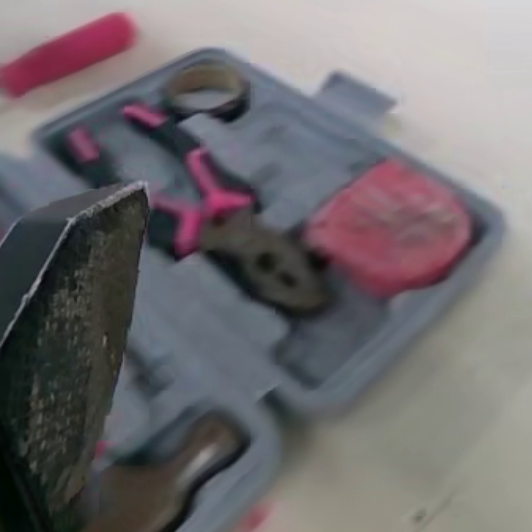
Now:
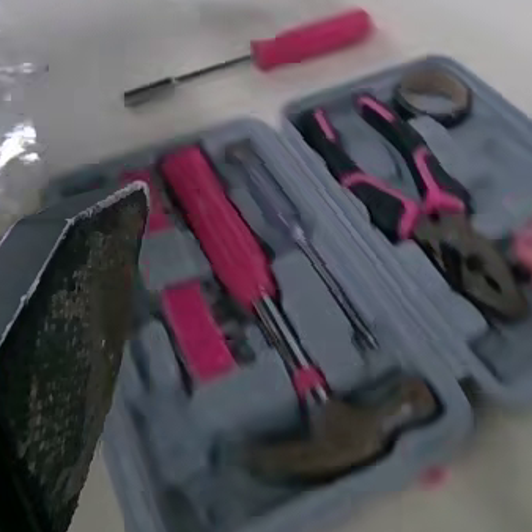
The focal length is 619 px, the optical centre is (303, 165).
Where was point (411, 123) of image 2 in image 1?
[185, 124]
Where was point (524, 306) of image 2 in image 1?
[326, 295]
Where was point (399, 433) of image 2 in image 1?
[199, 486]
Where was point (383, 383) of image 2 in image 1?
[174, 430]
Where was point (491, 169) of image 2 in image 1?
[276, 156]
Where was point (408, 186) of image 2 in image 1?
[187, 193]
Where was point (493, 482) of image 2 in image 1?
[320, 506]
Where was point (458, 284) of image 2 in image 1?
[252, 289]
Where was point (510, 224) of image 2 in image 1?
[302, 210]
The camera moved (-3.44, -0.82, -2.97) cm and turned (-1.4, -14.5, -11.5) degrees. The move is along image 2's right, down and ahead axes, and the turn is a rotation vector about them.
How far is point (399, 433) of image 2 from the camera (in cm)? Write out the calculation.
Match in image 1: (199, 486)
Lens distortion: small
Without the rotation = (199, 486) rotated by (1.4, 14.5, 11.5) degrees = (298, 449)
Parallax in x = 298 - 399 = -101 px
Pixels from centre = 298 - 303 = -5 px
Depth = (focal length * move right - pixels from centre * move ahead) / parallax = (619 * (-3.44) - (-5) * (-2.97)) / (-101) = (-2129.36 - 14.85) / (-101) = -2144.21 / (-101) = 21.2 cm
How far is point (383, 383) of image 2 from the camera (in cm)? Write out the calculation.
Match in image 1: (174, 430)
Lens distortion: small
Without the rotation = (174, 430) rotated by (1.4, 14.5, 11.5) degrees = (285, 390)
Parallax in x = 285 - 383 = -98 px
Pixels from centre = 285 - 303 = -18 px
Depth = (focal length * move right - pixels from centre * move ahead) / parallax = (619 * (-3.44) - (-18) * (-2.97)) / (-98) = (-2129.36 - 53.46) / (-98) = -2182.82 / (-98) = 22.3 cm
